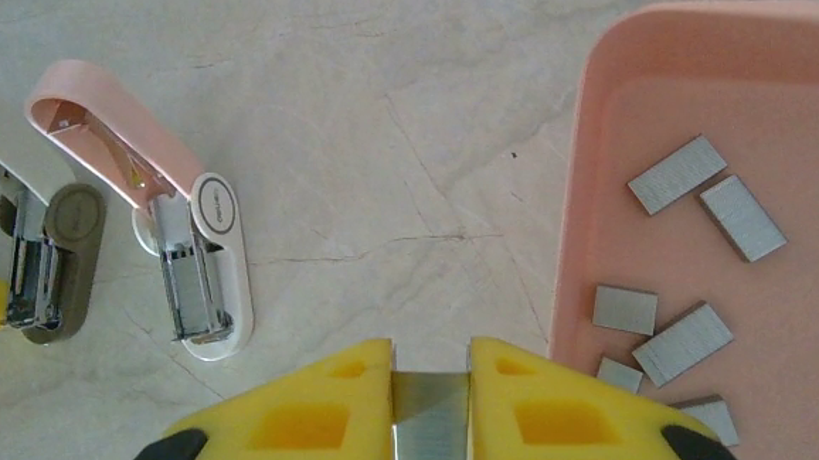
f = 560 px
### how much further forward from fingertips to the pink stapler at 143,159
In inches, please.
Roughly 3.6 in.

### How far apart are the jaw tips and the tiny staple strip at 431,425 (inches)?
Looks like 0.4 in.

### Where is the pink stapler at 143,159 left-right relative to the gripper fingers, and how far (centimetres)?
Roughly 9.1 cm left for the pink stapler at 143,159.

